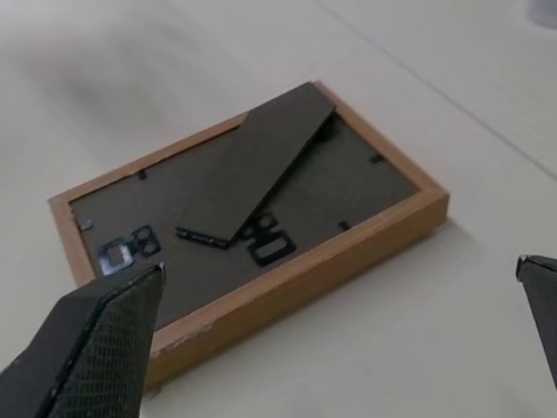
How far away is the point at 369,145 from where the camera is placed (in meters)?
0.272

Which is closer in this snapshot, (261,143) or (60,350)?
(60,350)

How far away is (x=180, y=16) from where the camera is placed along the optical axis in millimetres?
435

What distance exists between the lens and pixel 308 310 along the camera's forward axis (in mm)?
237

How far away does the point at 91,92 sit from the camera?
1.239ft

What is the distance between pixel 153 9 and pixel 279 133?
9.22 inches

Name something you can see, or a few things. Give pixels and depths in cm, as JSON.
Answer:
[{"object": "fold-out stand", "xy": [259, 164], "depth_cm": 26.9}]

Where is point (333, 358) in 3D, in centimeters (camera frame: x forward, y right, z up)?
(21.9, 2.3, -6.3)

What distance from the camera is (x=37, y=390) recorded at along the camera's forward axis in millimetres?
61

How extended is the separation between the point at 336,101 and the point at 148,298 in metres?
0.227

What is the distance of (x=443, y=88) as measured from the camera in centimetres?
34.0

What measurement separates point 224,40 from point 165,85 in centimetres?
6.5

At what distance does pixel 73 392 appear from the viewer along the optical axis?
0.063m

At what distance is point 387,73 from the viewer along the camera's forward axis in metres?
0.356

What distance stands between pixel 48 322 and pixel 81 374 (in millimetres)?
12

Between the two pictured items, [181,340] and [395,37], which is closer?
[181,340]

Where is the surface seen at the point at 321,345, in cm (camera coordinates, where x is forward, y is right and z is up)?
(22.4, 1.9, -5.9)

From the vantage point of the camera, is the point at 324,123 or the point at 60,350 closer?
the point at 60,350
